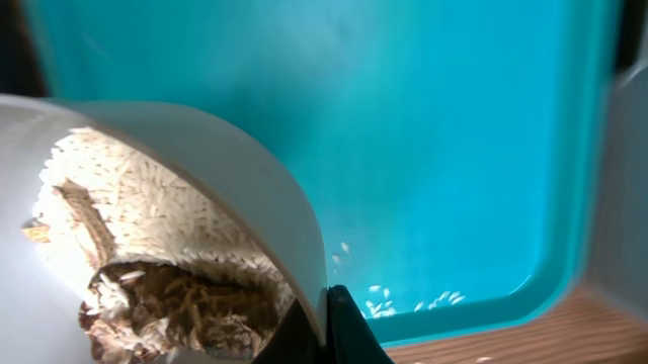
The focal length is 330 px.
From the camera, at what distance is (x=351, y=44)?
0.186 meters

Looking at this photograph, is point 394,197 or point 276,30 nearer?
point 276,30

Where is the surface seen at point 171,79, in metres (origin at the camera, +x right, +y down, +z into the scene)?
(-0.084, -0.057, 0.180)

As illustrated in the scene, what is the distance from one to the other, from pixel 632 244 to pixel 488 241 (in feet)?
0.291

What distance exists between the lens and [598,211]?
0.231m

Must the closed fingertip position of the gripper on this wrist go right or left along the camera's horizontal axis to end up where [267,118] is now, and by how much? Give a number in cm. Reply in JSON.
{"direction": "left", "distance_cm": 3.2}

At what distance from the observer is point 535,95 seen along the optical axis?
206 millimetres

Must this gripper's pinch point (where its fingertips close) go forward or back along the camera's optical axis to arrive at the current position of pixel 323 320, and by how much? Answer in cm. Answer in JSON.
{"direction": "back", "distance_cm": 2.4}

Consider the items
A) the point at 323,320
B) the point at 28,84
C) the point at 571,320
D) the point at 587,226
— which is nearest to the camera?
the point at 323,320

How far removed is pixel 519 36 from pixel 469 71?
3.6 cm

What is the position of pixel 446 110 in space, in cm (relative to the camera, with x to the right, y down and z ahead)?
(7.4, -4.4, 20.2)

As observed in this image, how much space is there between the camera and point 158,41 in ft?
0.574

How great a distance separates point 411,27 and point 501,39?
2.23 inches

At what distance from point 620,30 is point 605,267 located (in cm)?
15.8

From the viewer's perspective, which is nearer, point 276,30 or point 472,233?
point 276,30

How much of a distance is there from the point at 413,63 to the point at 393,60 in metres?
0.012

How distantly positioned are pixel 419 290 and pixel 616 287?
5.42 inches

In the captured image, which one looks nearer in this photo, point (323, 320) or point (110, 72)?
point (323, 320)

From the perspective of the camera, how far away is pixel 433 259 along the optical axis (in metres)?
0.227

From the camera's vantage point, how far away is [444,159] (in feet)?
0.687

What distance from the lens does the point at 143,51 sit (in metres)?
0.175

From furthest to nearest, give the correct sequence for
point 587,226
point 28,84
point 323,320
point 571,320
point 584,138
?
point 571,320, point 587,226, point 584,138, point 28,84, point 323,320

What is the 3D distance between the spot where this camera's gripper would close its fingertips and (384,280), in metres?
0.142

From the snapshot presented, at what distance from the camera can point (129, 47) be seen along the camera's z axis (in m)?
0.174

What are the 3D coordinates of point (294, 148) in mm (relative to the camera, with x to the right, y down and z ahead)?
(-18, -21, 197)

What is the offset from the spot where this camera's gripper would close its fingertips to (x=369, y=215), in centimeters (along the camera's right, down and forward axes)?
(3.0, -1.2, 11.8)

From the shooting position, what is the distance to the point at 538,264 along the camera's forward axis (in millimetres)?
239
